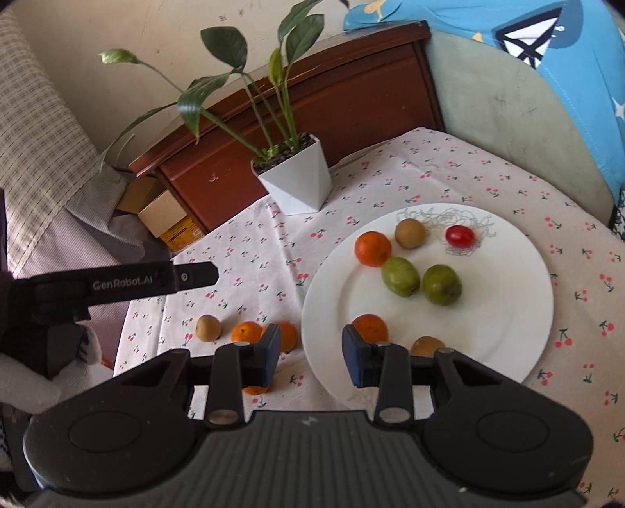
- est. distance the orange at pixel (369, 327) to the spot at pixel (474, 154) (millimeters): 278
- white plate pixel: (508, 313)
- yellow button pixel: not found
